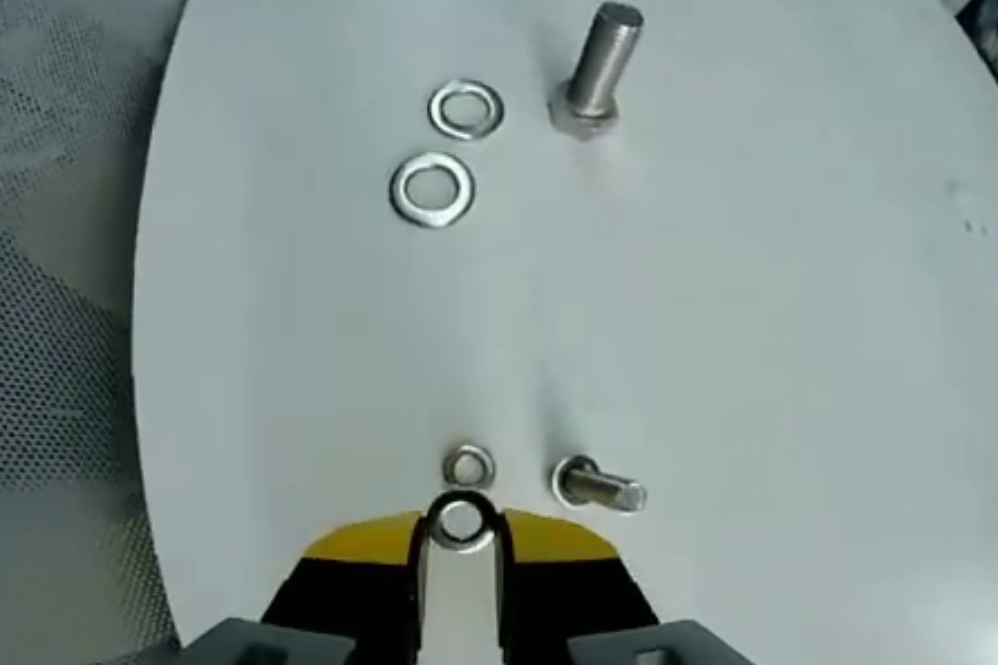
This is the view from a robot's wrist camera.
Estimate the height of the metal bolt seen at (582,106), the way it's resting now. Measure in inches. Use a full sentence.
The metal bolt seen at (582,106) rises 2.7 inches from the table.

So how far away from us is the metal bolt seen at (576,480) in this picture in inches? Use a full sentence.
The distance from the camera to the metal bolt seen at (576,480) is 6.1 inches.

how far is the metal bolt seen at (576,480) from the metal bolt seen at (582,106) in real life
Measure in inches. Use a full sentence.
The direct distance between the metal bolt seen at (582,106) and the metal bolt seen at (576,480) works out to 6.3 inches.

